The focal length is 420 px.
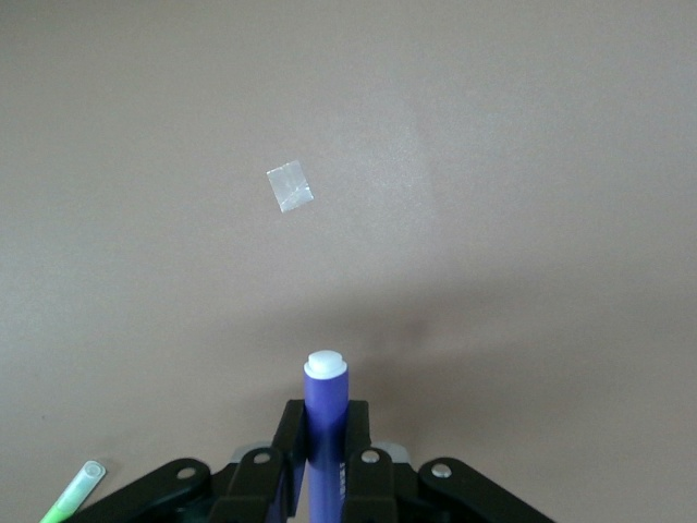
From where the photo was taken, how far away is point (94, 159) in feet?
0.96

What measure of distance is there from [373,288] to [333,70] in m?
0.15

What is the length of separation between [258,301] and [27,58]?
232mm

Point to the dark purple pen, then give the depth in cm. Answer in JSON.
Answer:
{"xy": [326, 398], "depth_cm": 14.1}

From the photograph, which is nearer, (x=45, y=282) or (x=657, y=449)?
(x=657, y=449)

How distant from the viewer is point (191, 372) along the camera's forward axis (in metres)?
0.30

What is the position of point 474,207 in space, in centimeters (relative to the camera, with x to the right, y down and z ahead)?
(8.0, -3.8, 27.7)

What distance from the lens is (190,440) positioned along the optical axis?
300mm

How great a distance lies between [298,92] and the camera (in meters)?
0.28

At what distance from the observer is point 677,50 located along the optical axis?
10.33 inches

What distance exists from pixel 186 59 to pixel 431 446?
1.022 ft

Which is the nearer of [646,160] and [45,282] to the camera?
[646,160]

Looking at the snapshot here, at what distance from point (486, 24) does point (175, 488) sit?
29.7 cm

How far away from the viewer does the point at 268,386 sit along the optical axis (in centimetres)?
29.3

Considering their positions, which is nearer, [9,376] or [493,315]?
[493,315]

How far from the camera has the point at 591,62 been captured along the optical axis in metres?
0.27

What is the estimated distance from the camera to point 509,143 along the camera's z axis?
0.27 m

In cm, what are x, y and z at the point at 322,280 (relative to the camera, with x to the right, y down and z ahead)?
(-2.0, 1.0, 28.6)
